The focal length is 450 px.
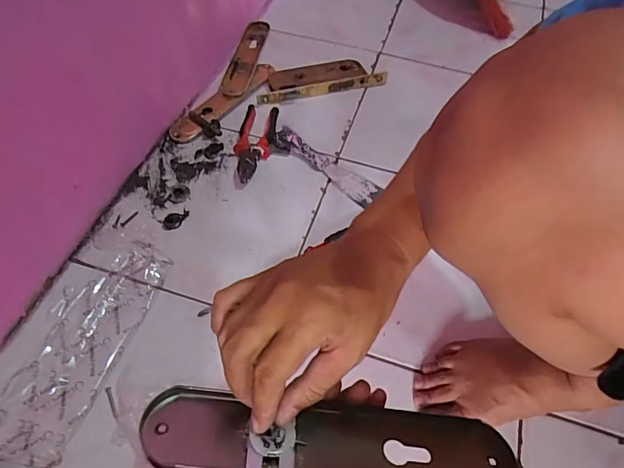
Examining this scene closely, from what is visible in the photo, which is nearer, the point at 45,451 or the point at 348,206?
the point at 45,451

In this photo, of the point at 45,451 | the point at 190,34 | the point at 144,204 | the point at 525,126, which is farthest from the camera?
the point at 190,34

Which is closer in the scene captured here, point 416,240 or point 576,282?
point 576,282

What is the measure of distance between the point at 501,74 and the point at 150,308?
47.8 centimetres

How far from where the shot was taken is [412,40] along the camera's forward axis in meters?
0.919

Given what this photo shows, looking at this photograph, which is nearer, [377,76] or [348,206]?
[348,206]

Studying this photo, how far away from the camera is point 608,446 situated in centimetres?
48.5

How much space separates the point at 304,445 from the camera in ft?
0.956

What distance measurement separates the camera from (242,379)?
268 millimetres

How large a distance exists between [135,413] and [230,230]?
265 millimetres

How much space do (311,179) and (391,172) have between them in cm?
12.6

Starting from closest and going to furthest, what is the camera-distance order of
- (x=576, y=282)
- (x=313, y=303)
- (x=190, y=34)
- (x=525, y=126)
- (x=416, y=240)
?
(x=525, y=126), (x=576, y=282), (x=313, y=303), (x=416, y=240), (x=190, y=34)

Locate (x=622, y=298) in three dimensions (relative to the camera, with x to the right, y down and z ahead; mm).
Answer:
(132, 28, 197)

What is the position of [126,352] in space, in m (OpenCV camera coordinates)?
(-0.215, 0.137, 0.514)

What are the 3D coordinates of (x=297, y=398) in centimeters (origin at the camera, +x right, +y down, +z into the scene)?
(-1.0, 10.4, 28.3)

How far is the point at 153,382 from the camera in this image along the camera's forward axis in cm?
49.2

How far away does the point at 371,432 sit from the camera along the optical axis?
1.018 feet

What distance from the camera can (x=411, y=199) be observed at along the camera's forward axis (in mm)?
331

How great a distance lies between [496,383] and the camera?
1.567ft

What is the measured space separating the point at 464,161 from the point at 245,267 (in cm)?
43.3

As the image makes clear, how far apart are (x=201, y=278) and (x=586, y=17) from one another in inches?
19.22

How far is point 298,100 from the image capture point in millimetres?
792

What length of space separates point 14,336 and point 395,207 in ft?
1.557
